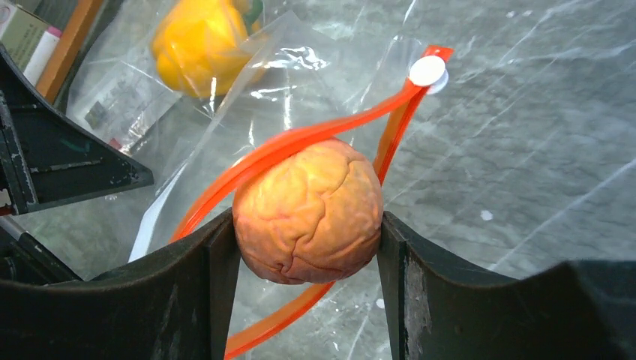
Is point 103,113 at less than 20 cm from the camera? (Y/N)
N
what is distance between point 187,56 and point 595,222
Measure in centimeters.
28.8 cm
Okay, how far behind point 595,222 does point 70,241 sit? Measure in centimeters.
11.3 cm
